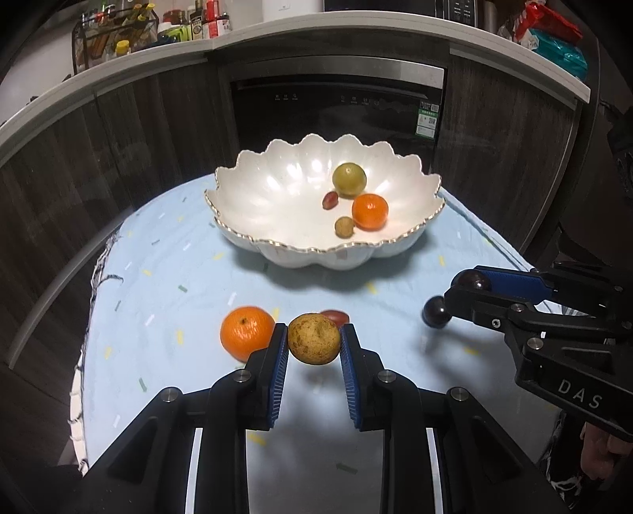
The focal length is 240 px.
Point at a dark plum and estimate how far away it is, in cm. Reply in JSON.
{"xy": [434, 312], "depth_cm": 19.1}
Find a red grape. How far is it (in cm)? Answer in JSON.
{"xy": [329, 200], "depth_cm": 31.1}
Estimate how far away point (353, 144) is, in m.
0.357
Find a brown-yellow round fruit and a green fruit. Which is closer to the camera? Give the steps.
Brown-yellow round fruit: at (313, 338), depth ≈ 10.6 cm
Green fruit: at (349, 179), depth ≈ 30.9 cm
Compare the depths: 10.6 < 30.9
Closer: brown-yellow round fruit
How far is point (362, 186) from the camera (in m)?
0.316
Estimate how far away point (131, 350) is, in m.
0.184
